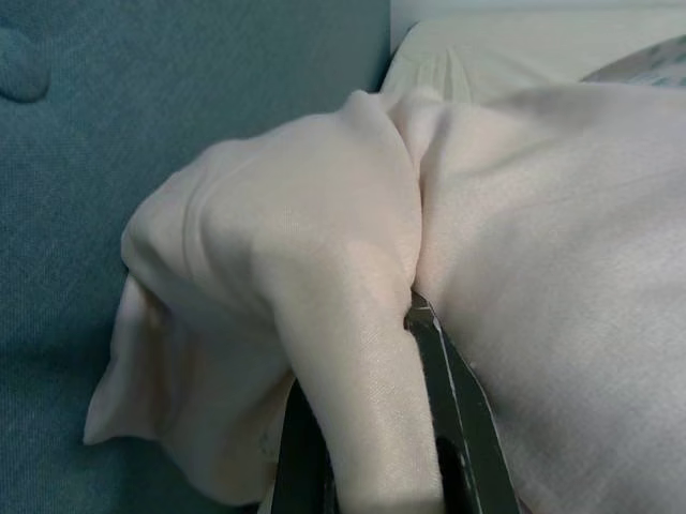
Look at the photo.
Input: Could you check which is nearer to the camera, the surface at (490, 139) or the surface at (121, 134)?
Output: surface at (490, 139)
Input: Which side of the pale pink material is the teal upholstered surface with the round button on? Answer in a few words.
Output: On its left
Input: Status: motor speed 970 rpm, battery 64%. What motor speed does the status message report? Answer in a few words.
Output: 970 rpm
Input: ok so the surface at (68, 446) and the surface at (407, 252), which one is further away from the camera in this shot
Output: surface at (68, 446)
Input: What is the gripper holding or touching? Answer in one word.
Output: Fabric
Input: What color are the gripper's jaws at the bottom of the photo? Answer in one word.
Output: Black
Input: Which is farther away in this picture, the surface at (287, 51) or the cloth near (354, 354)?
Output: surface at (287, 51)
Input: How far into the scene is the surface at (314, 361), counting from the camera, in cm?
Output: 6
